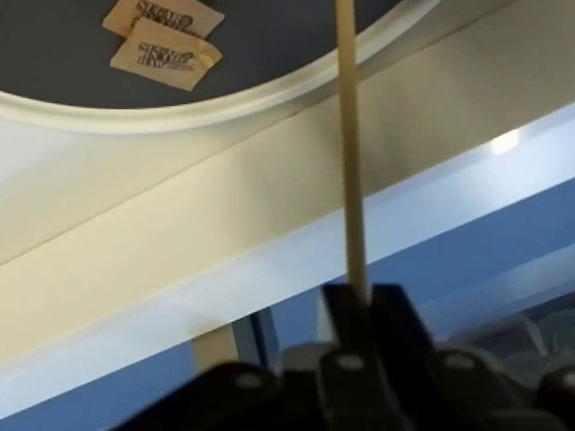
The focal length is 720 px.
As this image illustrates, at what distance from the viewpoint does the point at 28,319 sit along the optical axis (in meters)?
0.63

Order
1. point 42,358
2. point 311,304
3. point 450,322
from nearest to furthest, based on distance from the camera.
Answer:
point 42,358
point 311,304
point 450,322

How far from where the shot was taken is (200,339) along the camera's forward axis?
2.185 feet

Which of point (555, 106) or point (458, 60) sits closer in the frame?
point (555, 106)

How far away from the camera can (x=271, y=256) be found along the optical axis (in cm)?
57.4

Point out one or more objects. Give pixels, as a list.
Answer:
- held stirrer (348, 107)

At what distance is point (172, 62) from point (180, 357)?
339 millimetres

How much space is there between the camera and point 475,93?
53.4 centimetres

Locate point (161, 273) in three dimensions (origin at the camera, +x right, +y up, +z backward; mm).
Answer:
(-105, -48, -591)

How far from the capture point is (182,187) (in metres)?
0.61

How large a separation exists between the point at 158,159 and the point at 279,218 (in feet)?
0.39

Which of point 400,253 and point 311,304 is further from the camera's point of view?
point 311,304

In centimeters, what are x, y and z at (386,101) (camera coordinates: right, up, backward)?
(7.4, 8.6, -56.3)

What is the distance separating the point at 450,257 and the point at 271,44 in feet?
0.92

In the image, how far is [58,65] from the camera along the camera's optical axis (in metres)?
0.47

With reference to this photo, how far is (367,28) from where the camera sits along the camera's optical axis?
1.666 feet

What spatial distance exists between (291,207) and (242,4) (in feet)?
0.54

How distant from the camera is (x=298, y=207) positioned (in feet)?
1.84
